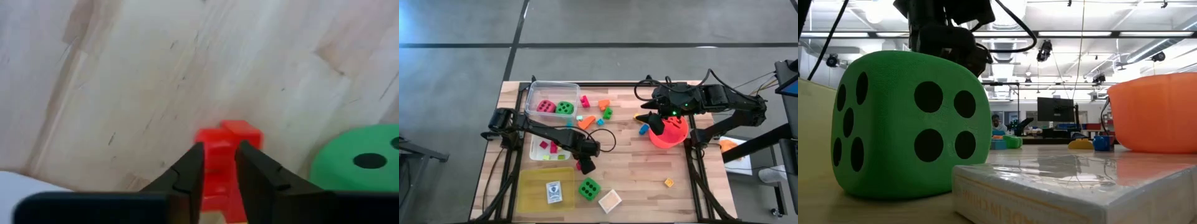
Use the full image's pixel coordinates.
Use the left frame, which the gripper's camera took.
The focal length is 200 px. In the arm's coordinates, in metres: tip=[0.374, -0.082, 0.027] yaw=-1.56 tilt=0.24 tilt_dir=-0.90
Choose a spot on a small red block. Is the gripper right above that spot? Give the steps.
Small red block: at (226, 141)
Spot straight below the gripper: (218, 146)
Error right in the image ≈ 0.005 m
Error up in the image ≈ 0.002 m
Image right, in the arm's axes = (cos(yaw), sin(yaw)) = (cos(-1.56), sin(-1.56)) = (0.011, -1.000)
Image up, in the arm's axes = (-sin(yaw), cos(yaw)) = (1.000, 0.011)
Move = error right × image right + error up × image up = 0.005 × (0.011, -1.000) + 0.002 × (1.000, 0.011) = (0.002, -0.005) m
Goal = tip + move = (0.374, -0.082) + (0.002, -0.005) = (0.376, -0.087) m
Length of the move = √(0.002² + (-0.005)²) = 0.005 m
Lined up (within 0.02 m)? 0.005 < 0.02, so yes
